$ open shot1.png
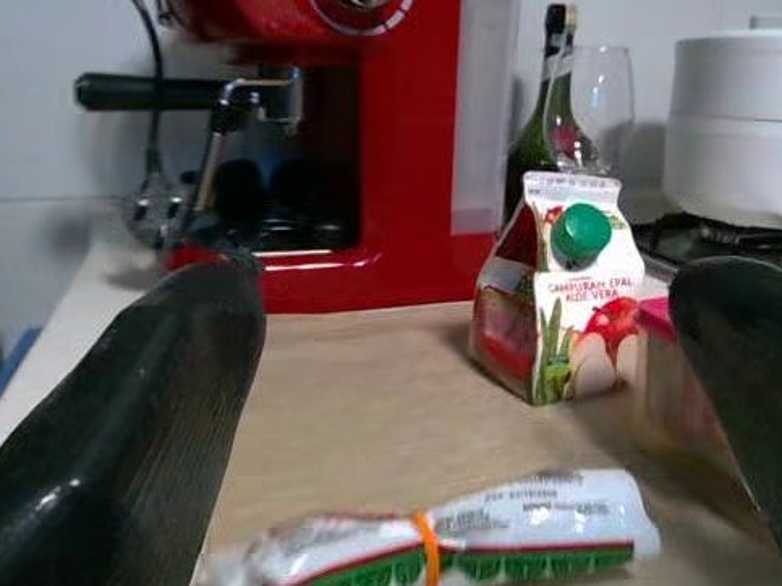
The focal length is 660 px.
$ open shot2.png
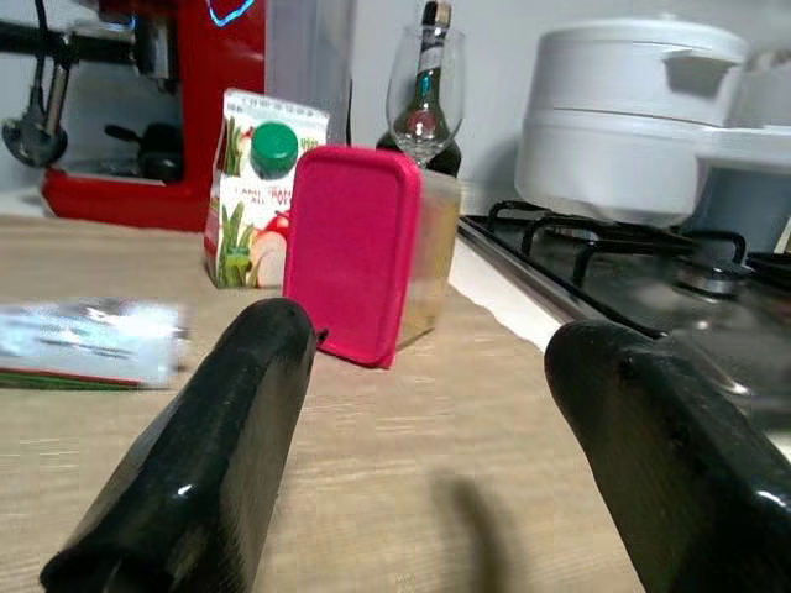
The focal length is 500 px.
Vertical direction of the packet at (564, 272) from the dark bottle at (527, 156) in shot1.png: down
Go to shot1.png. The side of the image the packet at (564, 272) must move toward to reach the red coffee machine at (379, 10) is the left.
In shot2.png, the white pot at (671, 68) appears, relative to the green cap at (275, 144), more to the right.
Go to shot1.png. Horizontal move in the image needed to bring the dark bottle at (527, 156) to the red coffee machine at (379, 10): left.
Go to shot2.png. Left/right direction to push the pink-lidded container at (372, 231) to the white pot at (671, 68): right.
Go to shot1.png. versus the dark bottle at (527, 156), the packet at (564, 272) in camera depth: closer
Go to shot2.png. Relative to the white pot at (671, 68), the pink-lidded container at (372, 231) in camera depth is closer.
